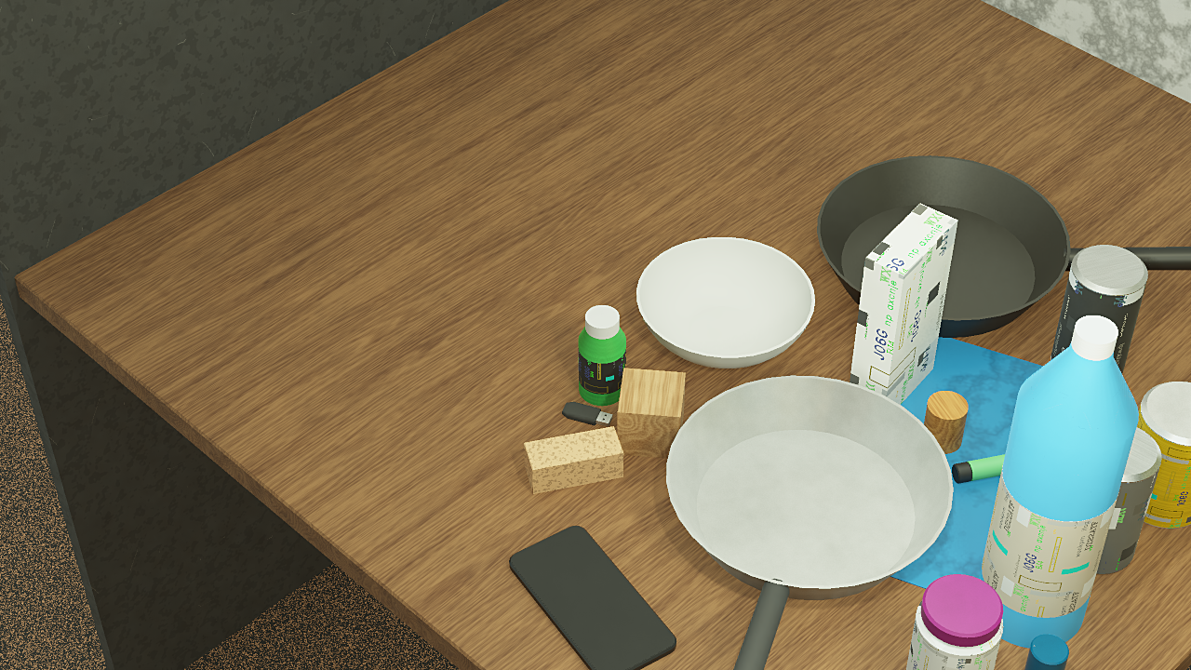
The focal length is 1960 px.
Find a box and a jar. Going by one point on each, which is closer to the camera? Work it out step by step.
Box: pixel (573, 460), depth ≈ 167.4 cm
Jar: pixel (956, 625), depth ≈ 141.4 cm
Depths: 141.4 < 167.4
Closer to the camera: jar
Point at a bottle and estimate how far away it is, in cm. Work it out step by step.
Location: (601, 356)
Opposite edges: (579, 355), (625, 355)
Size in the image = 625 - 579 = 46 px
Actual size ≈ 4.1 cm
Depth = focal length · actual size / size in the image = 1960 · 4.1 / 46 = 174.7 cm
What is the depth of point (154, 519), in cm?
223.2
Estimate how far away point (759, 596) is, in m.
1.554
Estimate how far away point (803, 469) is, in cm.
170.3
